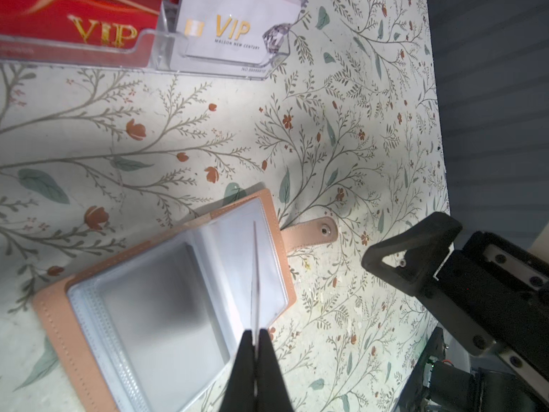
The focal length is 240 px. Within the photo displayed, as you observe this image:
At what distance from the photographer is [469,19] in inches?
20.80

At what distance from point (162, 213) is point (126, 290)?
47 mm

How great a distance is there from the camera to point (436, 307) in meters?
0.196

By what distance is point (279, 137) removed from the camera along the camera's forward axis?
0.224 meters

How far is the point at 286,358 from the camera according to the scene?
0.224 metres

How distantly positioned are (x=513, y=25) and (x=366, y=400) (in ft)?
2.173

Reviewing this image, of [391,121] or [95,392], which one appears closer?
[95,392]

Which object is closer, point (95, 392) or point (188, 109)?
point (95, 392)

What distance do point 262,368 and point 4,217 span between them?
0.132 meters

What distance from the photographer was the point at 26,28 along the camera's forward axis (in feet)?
0.307

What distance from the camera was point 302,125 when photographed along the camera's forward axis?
24.7cm

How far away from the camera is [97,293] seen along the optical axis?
114 millimetres

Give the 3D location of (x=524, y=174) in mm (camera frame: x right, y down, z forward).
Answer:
(502, -60, 534)

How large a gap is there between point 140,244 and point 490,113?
69.5 cm

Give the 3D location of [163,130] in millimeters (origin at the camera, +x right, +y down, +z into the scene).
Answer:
(-73, -47, 152)

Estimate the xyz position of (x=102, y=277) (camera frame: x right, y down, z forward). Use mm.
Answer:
(-89, 34, 116)

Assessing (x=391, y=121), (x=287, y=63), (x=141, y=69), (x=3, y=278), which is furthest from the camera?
(x=391, y=121)

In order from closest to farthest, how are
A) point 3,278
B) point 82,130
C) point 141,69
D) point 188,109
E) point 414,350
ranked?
1. point 3,278
2. point 82,130
3. point 141,69
4. point 188,109
5. point 414,350

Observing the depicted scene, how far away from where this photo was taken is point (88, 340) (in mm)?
118

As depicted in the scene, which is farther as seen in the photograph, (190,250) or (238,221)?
(238,221)

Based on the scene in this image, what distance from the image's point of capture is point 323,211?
10.53 inches

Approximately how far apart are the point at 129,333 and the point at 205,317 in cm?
4.4

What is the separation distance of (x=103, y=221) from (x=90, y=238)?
0.011 m
